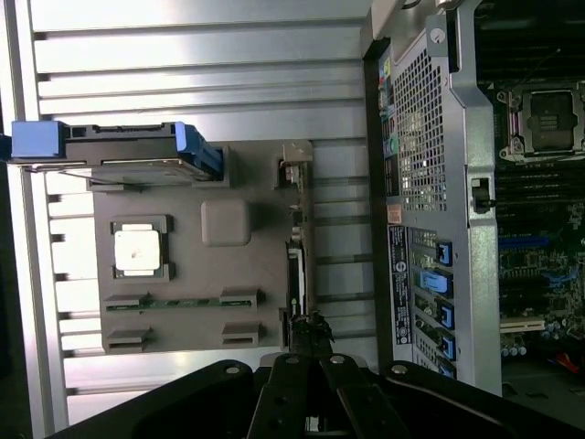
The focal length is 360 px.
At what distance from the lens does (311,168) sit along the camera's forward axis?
36.5 cm

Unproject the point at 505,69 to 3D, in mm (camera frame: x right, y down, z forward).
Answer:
(207, -149, 345)

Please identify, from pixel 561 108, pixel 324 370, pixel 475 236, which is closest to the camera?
pixel 324 370

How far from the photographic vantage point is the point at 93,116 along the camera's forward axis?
35.9 cm

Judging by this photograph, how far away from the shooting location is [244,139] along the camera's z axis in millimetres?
361

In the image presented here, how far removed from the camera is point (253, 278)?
363 millimetres

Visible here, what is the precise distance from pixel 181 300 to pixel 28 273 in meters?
0.165

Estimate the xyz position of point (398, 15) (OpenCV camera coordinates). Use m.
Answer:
(0.079, -0.155, 0.265)

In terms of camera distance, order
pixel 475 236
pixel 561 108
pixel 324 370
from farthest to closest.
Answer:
pixel 561 108 → pixel 475 236 → pixel 324 370

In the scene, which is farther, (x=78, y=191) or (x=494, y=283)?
(x=78, y=191)

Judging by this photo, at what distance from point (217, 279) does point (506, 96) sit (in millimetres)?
336

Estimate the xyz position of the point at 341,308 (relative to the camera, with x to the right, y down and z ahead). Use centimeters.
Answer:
(5.1, 8.8, 37.2)

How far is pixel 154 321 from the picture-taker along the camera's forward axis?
0.359 m

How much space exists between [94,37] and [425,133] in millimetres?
333

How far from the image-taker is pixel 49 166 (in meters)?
0.213

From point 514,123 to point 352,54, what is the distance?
17.1cm

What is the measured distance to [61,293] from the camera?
0.366 metres

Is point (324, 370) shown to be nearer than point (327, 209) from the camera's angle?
Yes

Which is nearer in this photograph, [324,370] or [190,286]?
[324,370]

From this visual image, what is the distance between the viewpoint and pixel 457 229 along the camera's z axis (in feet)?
0.700

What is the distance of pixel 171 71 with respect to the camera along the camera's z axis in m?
0.358

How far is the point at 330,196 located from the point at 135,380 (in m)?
0.278

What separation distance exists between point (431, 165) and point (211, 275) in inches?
9.02
